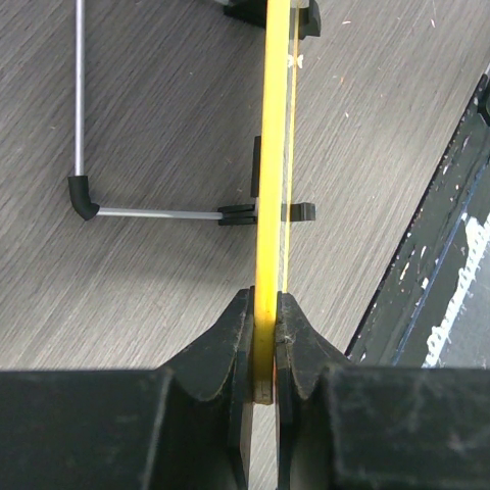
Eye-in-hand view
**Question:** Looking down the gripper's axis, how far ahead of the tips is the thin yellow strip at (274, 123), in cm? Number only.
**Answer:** 1.3

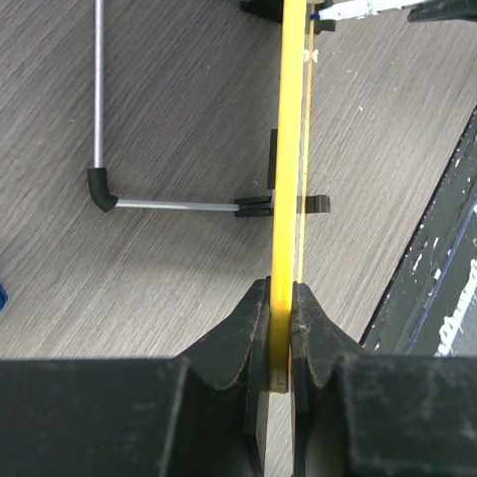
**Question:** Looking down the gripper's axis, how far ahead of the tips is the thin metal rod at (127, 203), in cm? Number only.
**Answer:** 10.5

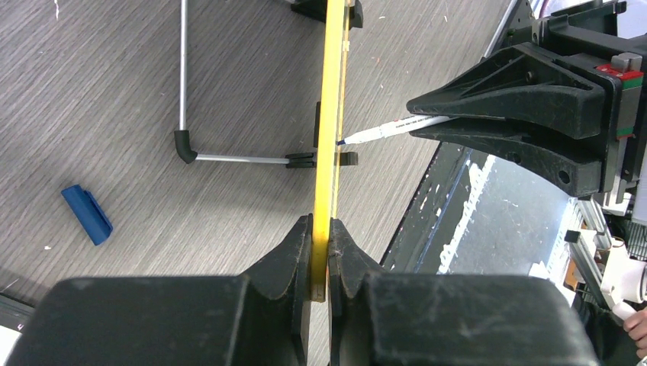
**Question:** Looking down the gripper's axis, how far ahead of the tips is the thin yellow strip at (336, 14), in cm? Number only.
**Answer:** 3.4

